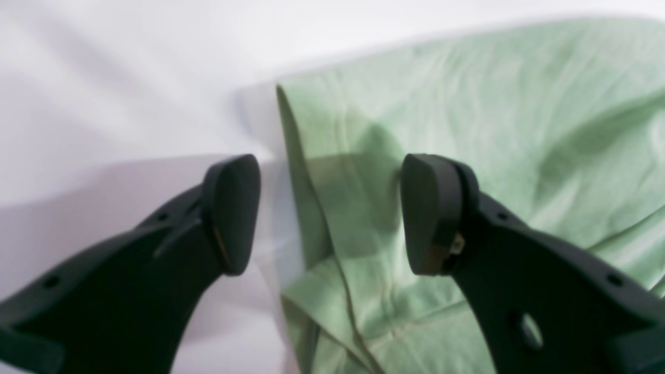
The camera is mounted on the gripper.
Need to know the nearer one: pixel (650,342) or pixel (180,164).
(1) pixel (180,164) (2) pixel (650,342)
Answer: (2) pixel (650,342)
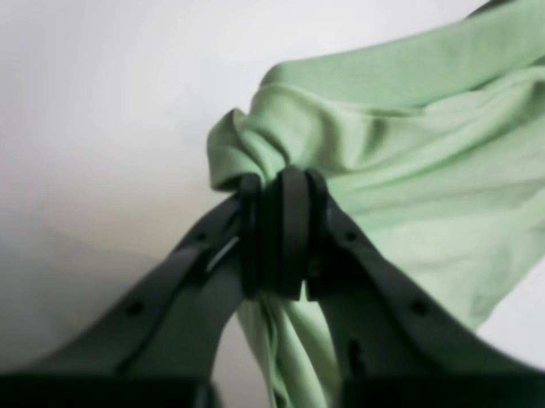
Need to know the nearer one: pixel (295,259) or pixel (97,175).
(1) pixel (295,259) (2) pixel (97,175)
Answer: (1) pixel (295,259)
